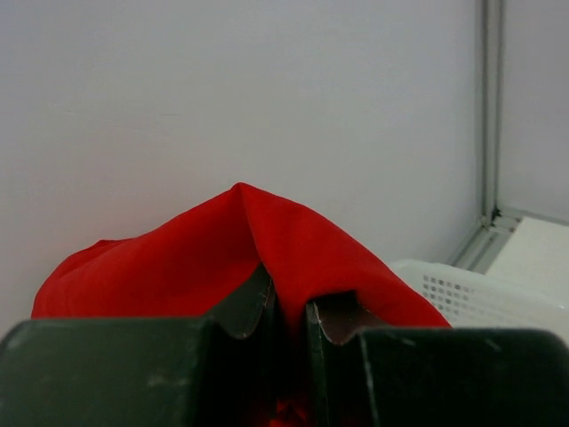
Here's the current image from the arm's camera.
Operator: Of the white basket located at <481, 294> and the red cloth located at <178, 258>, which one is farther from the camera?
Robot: The white basket.
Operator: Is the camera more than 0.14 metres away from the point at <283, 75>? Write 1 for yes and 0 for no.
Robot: 1
